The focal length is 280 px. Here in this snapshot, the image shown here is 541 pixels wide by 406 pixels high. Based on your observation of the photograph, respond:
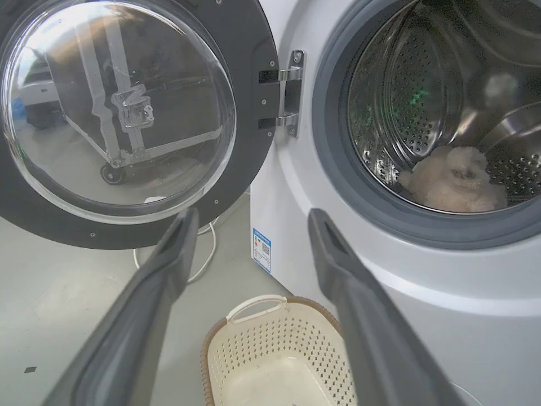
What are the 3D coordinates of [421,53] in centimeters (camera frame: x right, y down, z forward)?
(34.3, -33.9, 64.1)

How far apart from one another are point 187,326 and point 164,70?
544mm

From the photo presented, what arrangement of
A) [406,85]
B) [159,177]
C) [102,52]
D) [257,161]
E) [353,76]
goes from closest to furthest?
[102,52] → [159,177] → [353,76] → [257,161] → [406,85]

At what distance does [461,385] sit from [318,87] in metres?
0.491

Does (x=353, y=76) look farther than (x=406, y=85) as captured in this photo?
No

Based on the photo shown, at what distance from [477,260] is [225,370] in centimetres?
44.8

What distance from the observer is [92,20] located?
271 millimetres

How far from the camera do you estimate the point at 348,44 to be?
37.8 centimetres

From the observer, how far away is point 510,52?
1.743 feet

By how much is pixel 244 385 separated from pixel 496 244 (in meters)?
0.474

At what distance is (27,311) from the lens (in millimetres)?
613

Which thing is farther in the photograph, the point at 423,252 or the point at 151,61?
the point at 423,252

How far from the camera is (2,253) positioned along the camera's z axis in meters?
0.762

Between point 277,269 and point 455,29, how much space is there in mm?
646

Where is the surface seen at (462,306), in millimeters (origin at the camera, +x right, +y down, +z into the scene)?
(249, 135, 373)

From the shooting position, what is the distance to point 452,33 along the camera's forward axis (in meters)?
0.585

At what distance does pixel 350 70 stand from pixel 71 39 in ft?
1.200

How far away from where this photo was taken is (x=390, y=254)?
1.451 ft

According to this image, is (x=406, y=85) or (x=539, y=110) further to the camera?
(x=406, y=85)

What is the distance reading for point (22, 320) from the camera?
23.33 inches

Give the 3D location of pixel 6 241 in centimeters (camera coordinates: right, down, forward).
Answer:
(-87.1, 12.9, 81.0)

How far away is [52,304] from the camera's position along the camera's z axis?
638mm

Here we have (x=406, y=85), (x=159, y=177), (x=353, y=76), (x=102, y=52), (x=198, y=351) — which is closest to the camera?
(x=102, y=52)
